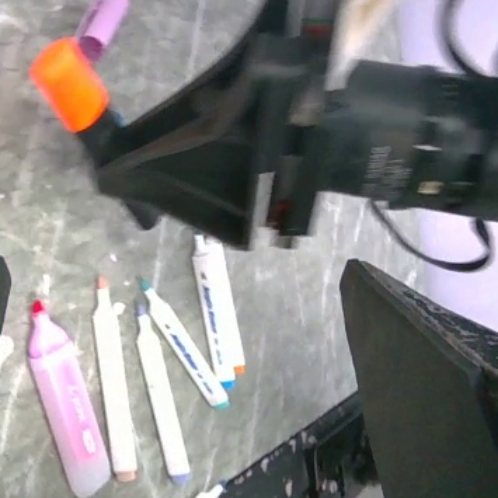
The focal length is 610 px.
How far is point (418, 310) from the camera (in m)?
0.11
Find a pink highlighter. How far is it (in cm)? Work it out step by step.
Position in the image: (61, 382)
Edges: (36, 300), (94, 492)
Apparent size = sqrt((94 - 36)**2 + (492 - 300)**2) = 201 px
Actual size ~ 10.3 cm
Depth = focal length * actual size / apparent size = 610 * 10.3 / 201 = 31.3 cm
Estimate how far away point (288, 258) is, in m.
0.49
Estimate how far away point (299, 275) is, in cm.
50.8
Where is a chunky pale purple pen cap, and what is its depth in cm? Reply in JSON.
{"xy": [97, 28], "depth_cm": 32.4}
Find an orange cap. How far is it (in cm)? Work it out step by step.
Position in the image: (69, 83)
Edges: (46, 48), (94, 120)
Apparent size = sqrt((94 - 46)**2 + (120 - 48)**2) = 87 px
Actual size ~ 3.7 cm
Depth = focal length * actual size / apparent size = 610 * 3.7 / 87 = 25.9 cm
